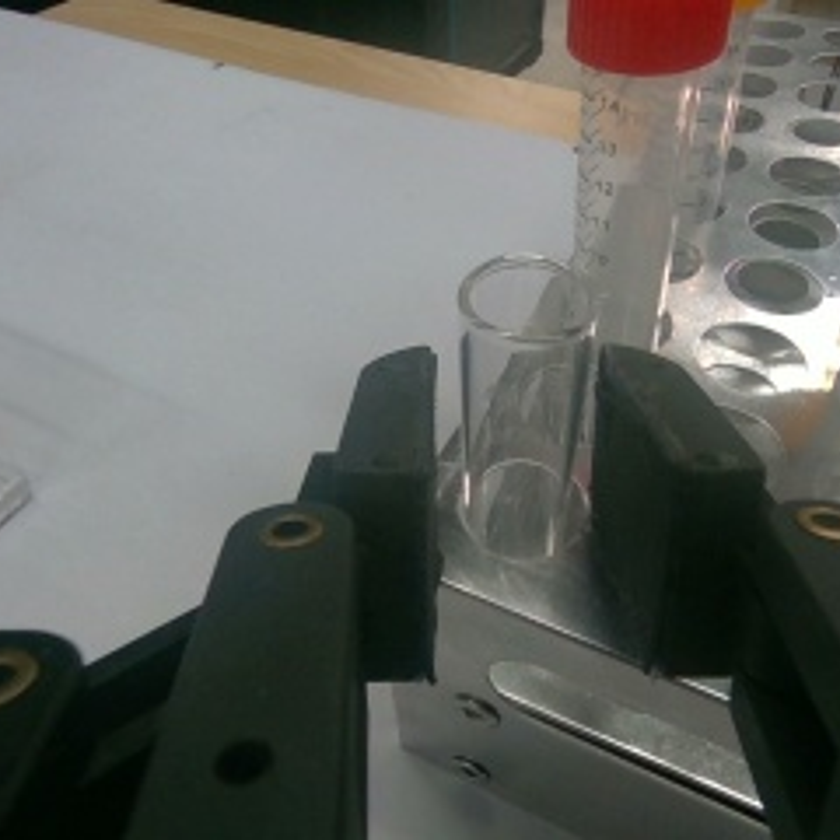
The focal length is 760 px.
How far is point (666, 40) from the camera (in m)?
0.093
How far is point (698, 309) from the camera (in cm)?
14.3
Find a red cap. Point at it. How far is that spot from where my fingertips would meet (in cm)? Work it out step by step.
Where the fingertips would meet: at (520, 478), depth ≈ 11.2 cm
Red cap: at (628, 40), depth ≈ 9.4 cm
Ahead = object depth − fingertip depth = 9.4 − 11.2 = -1.8 cm
Right of the fingertips ≈ 1.2 cm
Down from the fingertips ≈ -5.6 cm
Distance = √(ahead² + right² + down²) = √((-1.8)² + 1.2² + (-5.6)²) = 6.0 cm
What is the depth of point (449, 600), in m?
0.105
